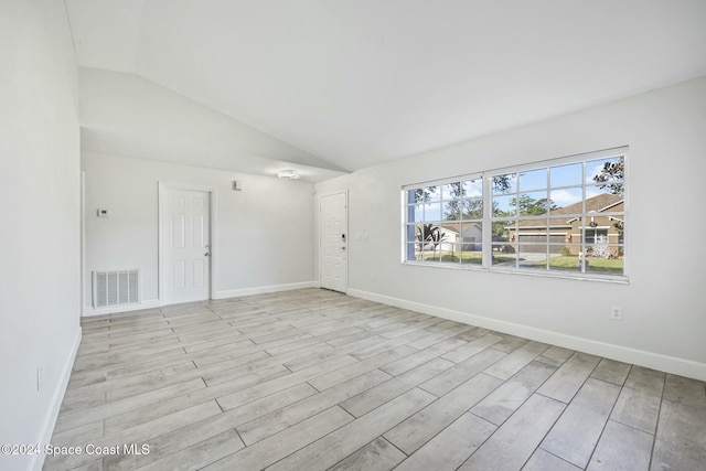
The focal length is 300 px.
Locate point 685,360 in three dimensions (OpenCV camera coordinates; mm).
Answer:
(2831, 1061, 2523)

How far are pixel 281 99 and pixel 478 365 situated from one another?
3774mm

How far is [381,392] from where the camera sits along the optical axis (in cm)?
228

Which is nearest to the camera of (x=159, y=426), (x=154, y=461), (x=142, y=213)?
(x=154, y=461)

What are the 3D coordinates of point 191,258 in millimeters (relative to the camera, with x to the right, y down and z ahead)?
(-2877, 412, 5277)

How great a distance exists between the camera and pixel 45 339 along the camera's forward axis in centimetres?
180

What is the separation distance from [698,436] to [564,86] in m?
2.75

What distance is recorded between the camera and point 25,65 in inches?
58.0

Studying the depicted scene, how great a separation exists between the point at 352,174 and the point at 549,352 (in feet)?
13.6

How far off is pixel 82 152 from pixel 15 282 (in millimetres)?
4139

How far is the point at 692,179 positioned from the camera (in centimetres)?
250

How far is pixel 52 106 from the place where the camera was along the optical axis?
6.74ft

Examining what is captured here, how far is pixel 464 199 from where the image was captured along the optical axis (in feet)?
13.5

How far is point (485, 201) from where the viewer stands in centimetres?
386

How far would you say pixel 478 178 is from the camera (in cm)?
391

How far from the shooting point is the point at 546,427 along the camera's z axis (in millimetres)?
1877

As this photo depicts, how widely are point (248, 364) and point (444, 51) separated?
3335 millimetres

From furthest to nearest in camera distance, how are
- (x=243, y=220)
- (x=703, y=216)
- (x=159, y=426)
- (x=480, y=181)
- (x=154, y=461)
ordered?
1. (x=243, y=220)
2. (x=480, y=181)
3. (x=703, y=216)
4. (x=159, y=426)
5. (x=154, y=461)

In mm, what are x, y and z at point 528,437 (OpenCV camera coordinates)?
(1060, 1216, 1785)

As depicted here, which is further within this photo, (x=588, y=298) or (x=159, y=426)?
(x=588, y=298)

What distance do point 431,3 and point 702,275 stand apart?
3.11 metres

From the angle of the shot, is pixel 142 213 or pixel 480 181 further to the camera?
pixel 142 213

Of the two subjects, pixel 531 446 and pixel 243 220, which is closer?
pixel 531 446
